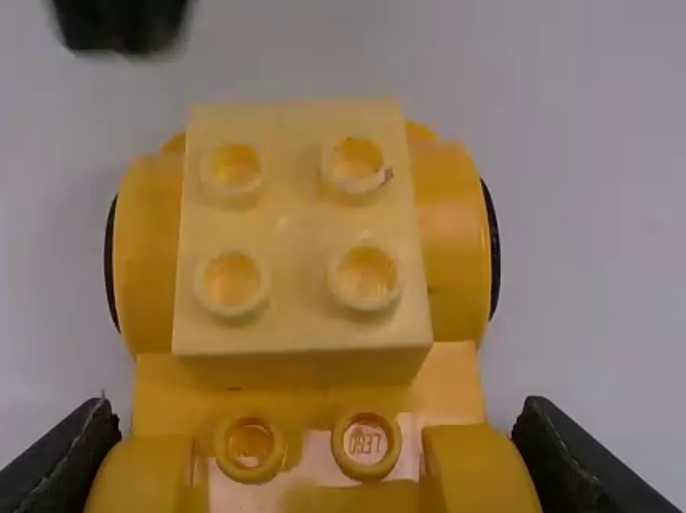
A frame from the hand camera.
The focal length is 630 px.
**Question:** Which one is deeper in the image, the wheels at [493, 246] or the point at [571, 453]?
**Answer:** Of the point at [571, 453] and the wheels at [493, 246], the one sitting further away is the wheels at [493, 246].

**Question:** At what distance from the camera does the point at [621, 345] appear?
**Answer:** The camera sees the point at [621, 345] at a depth of 4.6 inches.

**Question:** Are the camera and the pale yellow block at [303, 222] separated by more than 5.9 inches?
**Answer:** no

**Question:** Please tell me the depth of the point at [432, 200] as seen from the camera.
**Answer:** From the lens, the point at [432, 200] is about 3.7 inches away.

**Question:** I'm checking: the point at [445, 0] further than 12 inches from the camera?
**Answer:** no

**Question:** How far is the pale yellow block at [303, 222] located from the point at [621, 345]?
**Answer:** From the pale yellow block at [303, 222] to the point at [621, 345] it is 2.7 inches.

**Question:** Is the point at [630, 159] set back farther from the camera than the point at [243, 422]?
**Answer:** yes

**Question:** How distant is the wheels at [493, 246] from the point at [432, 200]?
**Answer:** The segment joining the point at [432, 200] and the wheels at [493, 246] has a length of 0.5 inches.

